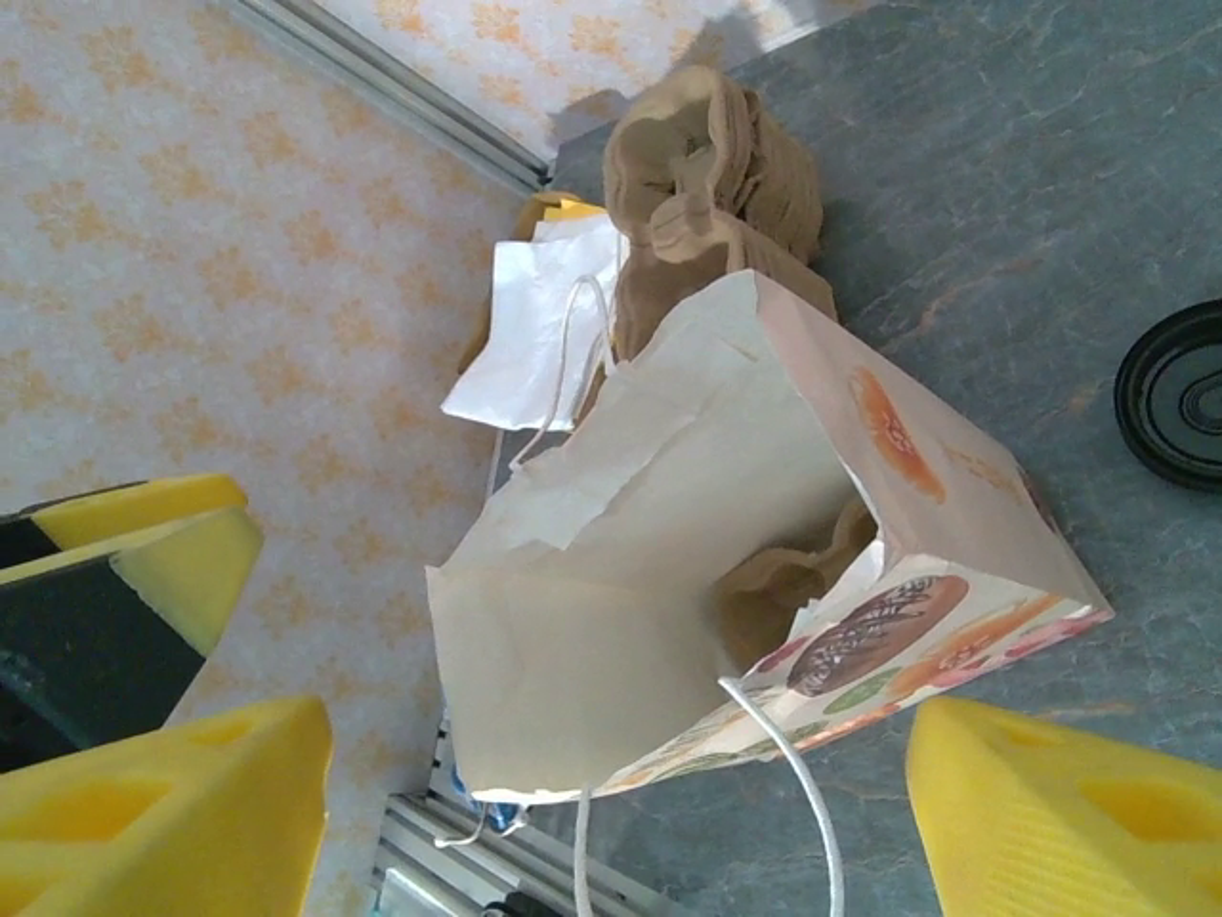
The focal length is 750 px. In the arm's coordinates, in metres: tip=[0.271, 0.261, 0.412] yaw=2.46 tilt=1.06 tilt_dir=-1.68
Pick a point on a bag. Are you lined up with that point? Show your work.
Bag: pixel (669, 575)
Going straight down, the gripper lands at: (1184, 737)
Gap right in the image ≈ -0.211 m
Gap up in the image ≈ 0.090 m
Image right, in the arm's axes = (cos(yaw), sin(yaw)) = (cos(2.46), sin(2.46)) = (-0.777, 0.630)
Image up, in the arm's axes = (-sin(yaw), cos(yaw)) = (-0.630, -0.777)
Move = gap right × image right + gap up × image up = -0.211 × (-0.777, 0.630) + 0.090 × (-0.630, -0.777) = (0.107, -0.203) m
Target = tip + move = (0.271, 0.261) + (0.107, -0.203) = (0.378, 0.058) m
Length of the move = √(0.107² + (-0.203)²) = 0.229 m
Lined up (within 0.02 m)? 0.229 ≥ 0.02, so no
